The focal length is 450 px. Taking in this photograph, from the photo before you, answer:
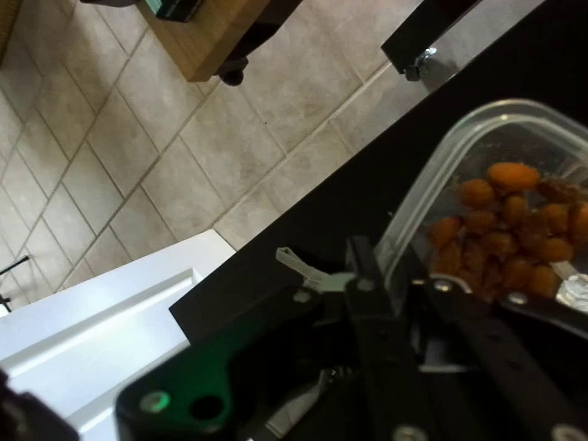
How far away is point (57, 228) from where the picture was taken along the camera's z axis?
2.295 metres

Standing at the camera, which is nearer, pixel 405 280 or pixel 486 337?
pixel 486 337

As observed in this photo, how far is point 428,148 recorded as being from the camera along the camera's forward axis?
1.062 feet

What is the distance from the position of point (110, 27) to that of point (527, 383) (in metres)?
1.872

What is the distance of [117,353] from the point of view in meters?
1.146

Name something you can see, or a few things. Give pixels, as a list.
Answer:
- small clear lunch box [519, 140]

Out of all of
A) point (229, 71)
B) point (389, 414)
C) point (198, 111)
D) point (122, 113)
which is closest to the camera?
point (389, 414)

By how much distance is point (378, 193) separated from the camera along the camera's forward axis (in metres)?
0.355

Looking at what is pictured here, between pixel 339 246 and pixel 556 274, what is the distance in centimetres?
21.6

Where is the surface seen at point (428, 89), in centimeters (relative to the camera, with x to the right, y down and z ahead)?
(31.8, -30.9, 106.3)

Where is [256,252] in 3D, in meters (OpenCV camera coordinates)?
(-0.037, 0.032, 0.443)

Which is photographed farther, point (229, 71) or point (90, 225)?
point (90, 225)

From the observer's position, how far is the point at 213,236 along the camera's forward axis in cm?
158.6

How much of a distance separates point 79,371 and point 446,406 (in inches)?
46.13

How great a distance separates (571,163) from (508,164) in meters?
0.024

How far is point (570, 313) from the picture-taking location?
11.4 cm

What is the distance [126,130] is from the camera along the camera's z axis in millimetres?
1756

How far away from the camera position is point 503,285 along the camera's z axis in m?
0.183
